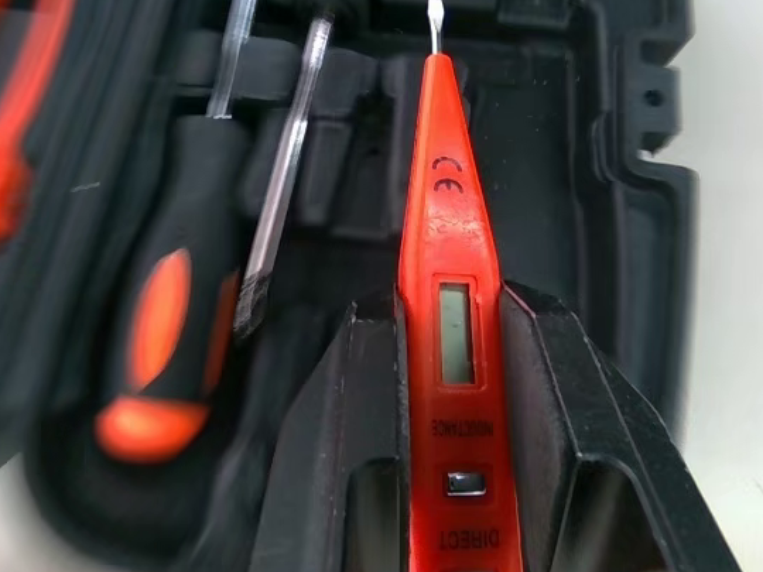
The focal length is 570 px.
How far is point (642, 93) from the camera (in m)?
0.14
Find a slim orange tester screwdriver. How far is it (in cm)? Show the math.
Pixel: (445, 256)
Edges: (400, 298), (499, 294)
Size in pixels = √((499 - 400)² + (298 - 294)²) = 99 px
True size ≈ 1.6 cm
Depth = focal length · true size / size in pixels = 570 · 1.6 / 99 = 9.2 cm
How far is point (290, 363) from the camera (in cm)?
13.2
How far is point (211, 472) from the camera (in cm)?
12.7
